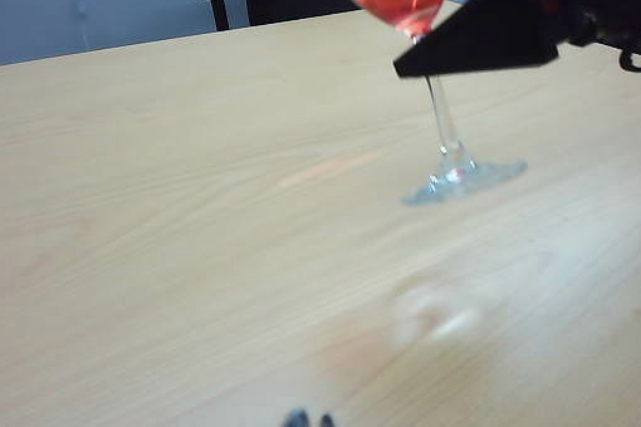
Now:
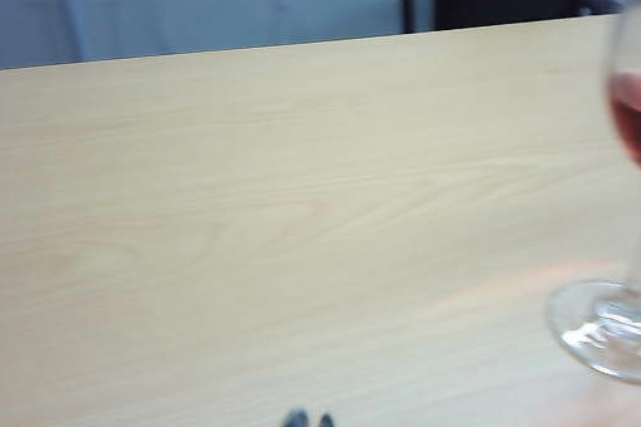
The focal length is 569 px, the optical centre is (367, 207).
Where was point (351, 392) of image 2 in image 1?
[115, 411]
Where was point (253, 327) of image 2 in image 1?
[5, 365]
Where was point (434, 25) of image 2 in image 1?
[248, 21]
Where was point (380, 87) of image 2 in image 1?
[167, 90]
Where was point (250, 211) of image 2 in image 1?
[9, 240]
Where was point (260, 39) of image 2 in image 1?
[60, 50]
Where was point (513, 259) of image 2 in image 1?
[294, 246]
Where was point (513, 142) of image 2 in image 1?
[301, 133]
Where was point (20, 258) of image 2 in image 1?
out of view
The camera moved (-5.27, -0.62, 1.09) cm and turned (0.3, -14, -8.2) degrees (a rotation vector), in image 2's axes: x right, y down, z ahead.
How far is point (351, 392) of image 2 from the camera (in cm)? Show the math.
In image 1: (115, 411)
Lens distortion: small
Corrected for the turn = (115, 411) rotated by (-0.3, 14, 8.2) degrees = (243, 373)
Disparity in x = 243 - 351 = -108 px
Pixels from centre = 243 - 367 = -124 px
Depth = (focal length × move right - pixels from centre × move ahead) / disparity = (569 × (-5.27) - (-124) × 1.09) / (-108) = (-2998.63 - (-135.16)) / (-108) = -2863.47 / (-108) = 26.5 cm
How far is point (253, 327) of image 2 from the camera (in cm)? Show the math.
In image 1: (5, 365)
Lens distortion: small
Corrected for the turn = (5, 365) rotated by (-0.3, 14, 8.2) degrees = (160, 312)
Disparity in x = 160 - 253 = -93 px
Pixels from centre = 160 - 367 = -207 px
Depth = (focal length × move right - pixels from centre × move ahead) / disparity = (569 × (-5.27) - (-207) × 1.09) / (-93) = (-2998.63 - (-225.63)) / (-93) = -2773 / (-93) = 29.8 cm
